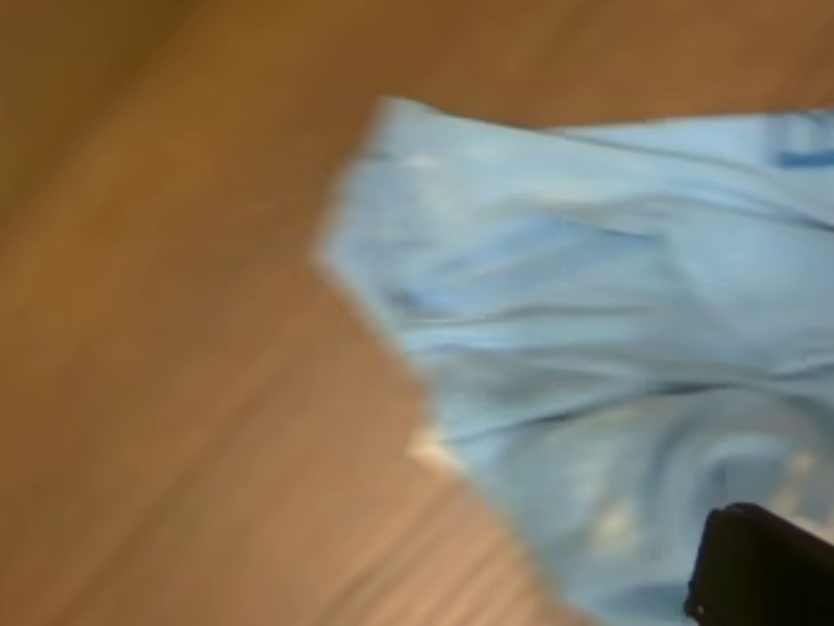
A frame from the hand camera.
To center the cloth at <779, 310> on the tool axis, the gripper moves 16.3 centimetres to the right and 6.9 centimetres down.
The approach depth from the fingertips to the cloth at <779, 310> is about 18.2 centimetres.
